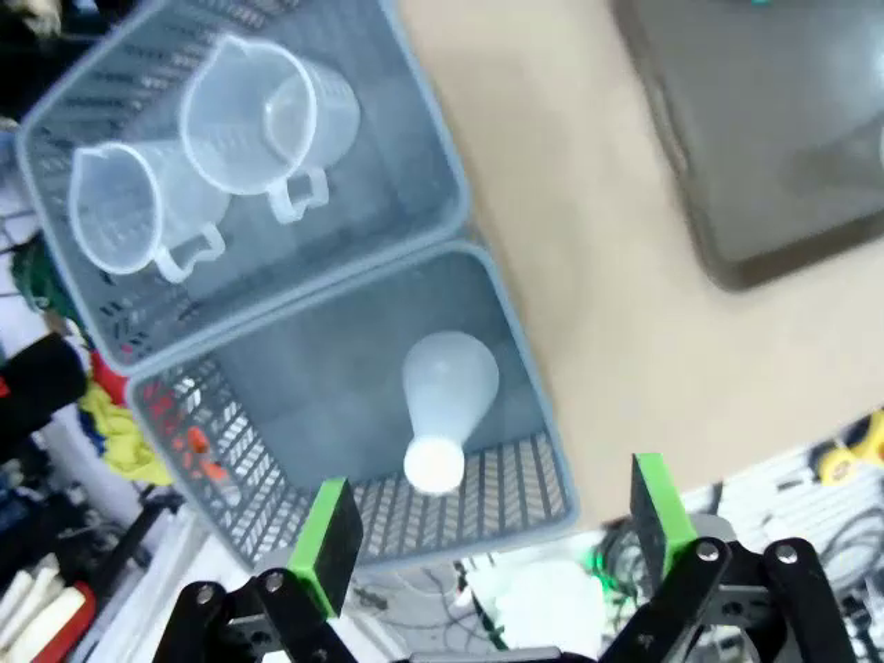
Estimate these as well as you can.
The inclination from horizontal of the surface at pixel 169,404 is 86 deg.
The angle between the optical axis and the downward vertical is 23 deg.
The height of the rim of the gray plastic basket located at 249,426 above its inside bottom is 4.7 in.
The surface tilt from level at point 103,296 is 88 deg.
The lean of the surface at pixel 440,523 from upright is 2 deg.
